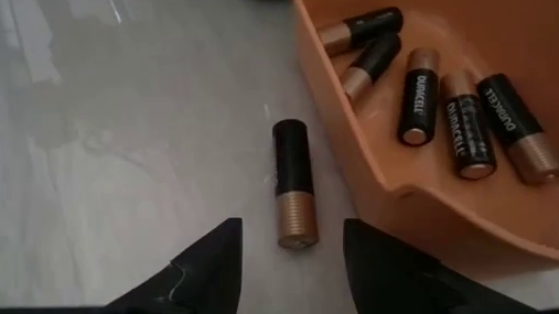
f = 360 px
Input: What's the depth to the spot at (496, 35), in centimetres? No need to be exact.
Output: 17cm
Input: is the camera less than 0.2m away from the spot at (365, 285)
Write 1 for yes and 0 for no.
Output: 1
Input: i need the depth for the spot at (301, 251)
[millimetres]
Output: 127mm
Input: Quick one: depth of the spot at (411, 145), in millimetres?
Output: 151mm
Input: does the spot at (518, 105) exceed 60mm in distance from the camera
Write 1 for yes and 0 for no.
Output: 1
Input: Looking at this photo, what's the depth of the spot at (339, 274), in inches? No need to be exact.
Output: 5in
